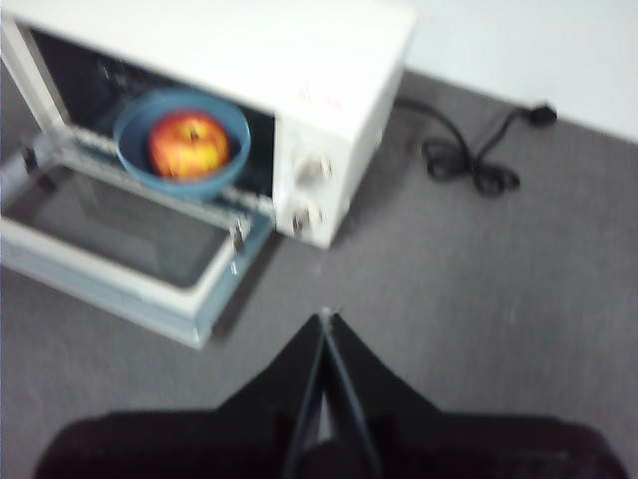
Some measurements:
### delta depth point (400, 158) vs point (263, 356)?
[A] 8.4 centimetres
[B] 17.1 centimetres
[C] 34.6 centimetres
B

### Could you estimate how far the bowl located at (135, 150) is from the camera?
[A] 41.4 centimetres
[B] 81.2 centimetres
A

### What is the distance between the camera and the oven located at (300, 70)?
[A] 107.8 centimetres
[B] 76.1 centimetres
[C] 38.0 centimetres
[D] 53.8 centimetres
C

